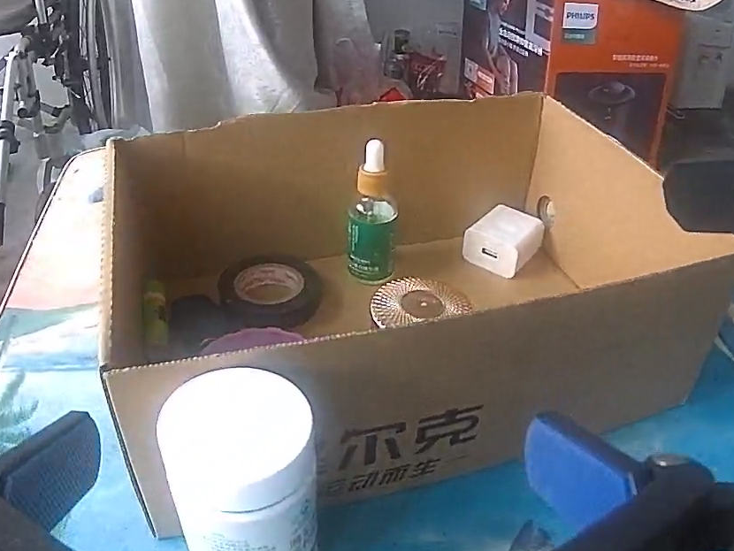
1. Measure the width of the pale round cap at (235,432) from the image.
1.9 inches
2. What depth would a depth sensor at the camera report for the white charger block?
17.7 inches
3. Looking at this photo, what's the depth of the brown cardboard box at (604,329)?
10.9 inches
